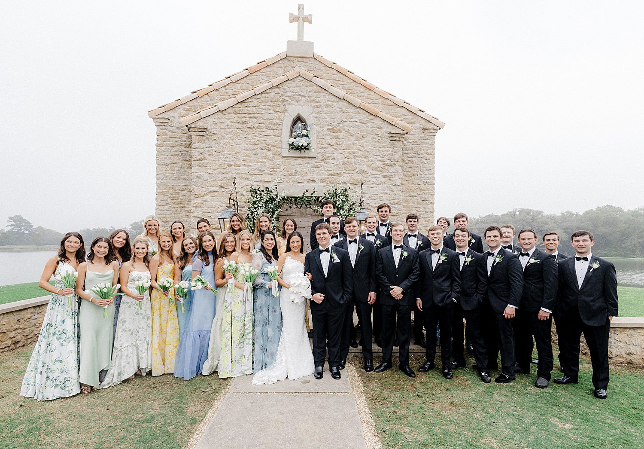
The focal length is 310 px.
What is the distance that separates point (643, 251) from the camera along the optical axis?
1366 cm

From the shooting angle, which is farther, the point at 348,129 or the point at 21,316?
the point at 348,129

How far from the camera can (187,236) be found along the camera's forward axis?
4625 millimetres

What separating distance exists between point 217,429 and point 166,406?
0.92m

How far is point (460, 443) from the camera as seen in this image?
2979mm

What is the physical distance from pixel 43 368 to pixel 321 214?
19.1ft

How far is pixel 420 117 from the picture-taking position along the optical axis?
10.0 meters

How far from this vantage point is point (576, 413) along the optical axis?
355 centimetres

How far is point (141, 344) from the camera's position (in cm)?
432

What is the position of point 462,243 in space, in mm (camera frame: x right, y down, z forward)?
(1979, 273, 4414)

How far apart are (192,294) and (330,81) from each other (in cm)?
855

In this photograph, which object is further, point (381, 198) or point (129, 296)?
point (381, 198)

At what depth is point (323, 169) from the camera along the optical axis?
857cm

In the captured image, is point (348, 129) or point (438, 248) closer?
point (438, 248)

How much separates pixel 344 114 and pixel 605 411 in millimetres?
7729

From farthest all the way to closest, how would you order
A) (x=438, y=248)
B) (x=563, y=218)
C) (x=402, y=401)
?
(x=563, y=218), (x=438, y=248), (x=402, y=401)

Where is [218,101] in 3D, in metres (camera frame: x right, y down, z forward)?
(-3.27, -3.88, 9.85)

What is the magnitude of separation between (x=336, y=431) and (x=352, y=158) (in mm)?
6789

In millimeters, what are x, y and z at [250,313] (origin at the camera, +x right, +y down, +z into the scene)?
(-987, 1228, 4344)

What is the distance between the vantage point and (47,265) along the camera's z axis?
388 cm

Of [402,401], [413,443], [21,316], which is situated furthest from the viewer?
[21,316]

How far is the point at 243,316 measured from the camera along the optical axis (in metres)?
4.31

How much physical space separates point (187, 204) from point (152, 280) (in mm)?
5506
